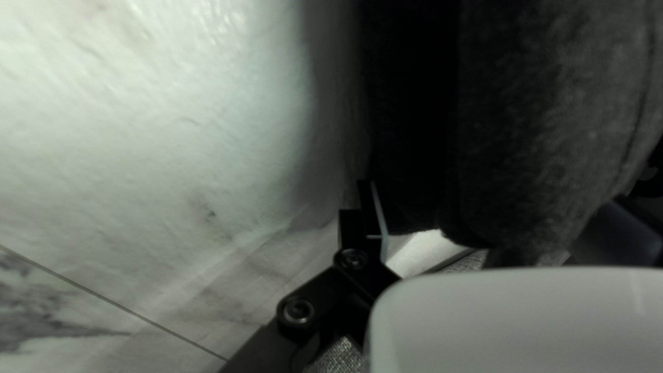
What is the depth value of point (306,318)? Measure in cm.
9.2cm
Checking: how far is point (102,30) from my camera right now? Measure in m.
0.075m
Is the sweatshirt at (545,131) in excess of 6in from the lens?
Nope
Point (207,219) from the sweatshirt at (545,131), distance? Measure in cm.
9.9cm
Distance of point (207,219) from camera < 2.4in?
Nope
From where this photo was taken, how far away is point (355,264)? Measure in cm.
10.2cm
